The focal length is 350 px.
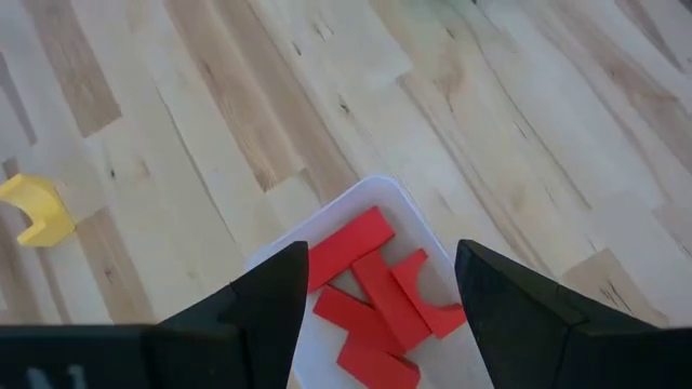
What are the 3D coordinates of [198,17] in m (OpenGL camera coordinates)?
(-0.154, 0.183, -0.356)

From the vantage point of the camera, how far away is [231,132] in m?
0.330

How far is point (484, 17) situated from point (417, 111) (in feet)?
0.360

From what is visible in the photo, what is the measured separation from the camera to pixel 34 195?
12.76 inches

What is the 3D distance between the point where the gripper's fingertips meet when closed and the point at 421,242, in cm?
19.2

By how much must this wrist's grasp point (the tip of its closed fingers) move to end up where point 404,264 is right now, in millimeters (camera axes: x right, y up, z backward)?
(32, -32, -153)

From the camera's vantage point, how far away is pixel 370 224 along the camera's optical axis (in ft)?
0.921

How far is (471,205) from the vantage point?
29.4 cm

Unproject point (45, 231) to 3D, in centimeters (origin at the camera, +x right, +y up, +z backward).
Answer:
(-27.1, -3.1, -31.0)

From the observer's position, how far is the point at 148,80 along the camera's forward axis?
0.351 m

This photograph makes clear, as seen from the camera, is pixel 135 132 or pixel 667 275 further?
pixel 135 132

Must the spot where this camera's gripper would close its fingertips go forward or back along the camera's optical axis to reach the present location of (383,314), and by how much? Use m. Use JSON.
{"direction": "forward", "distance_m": 0.152}

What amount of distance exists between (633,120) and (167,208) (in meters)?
0.416

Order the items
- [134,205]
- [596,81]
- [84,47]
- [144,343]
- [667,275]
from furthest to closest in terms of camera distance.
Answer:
[84,47]
[134,205]
[596,81]
[667,275]
[144,343]

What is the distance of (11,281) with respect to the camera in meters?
0.331

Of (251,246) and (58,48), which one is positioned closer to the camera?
(251,246)

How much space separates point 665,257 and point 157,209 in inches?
16.99

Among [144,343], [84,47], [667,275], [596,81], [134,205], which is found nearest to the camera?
[144,343]

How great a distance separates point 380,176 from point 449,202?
63mm

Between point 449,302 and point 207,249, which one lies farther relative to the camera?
point 207,249

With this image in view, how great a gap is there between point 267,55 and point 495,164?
23.6 cm

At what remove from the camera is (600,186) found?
285mm

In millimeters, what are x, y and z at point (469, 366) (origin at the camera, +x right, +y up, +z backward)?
(94, -133, -271)

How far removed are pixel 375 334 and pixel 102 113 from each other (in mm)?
340

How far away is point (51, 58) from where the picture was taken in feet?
1.209

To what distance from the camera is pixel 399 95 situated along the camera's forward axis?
31.8 cm

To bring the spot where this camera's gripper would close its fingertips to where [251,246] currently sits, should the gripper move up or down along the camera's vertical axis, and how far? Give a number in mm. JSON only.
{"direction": "down", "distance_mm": 26}
